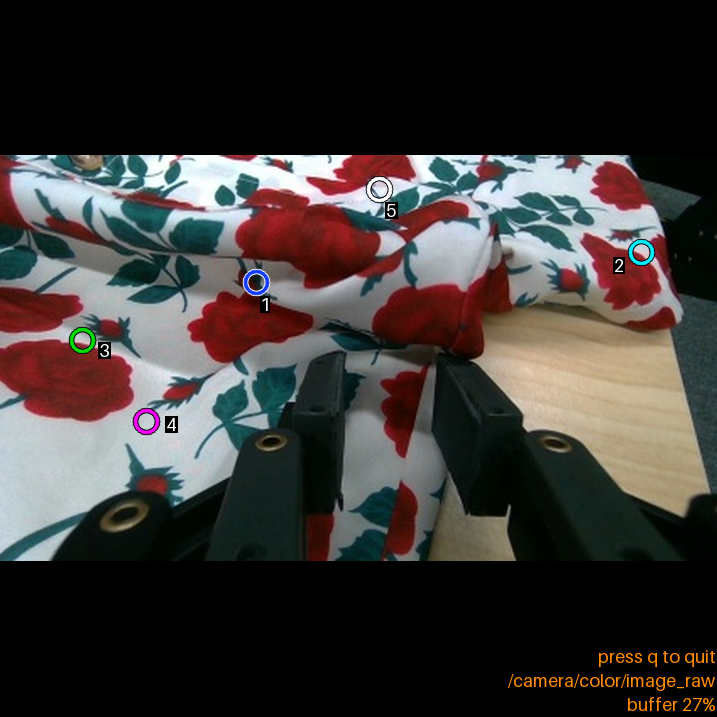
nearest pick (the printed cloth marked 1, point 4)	Point 4.
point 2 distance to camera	14.6 cm.
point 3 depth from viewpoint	12.3 cm.
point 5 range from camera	16.6 cm.
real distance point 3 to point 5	13.2 cm.
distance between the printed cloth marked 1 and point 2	15.0 cm.
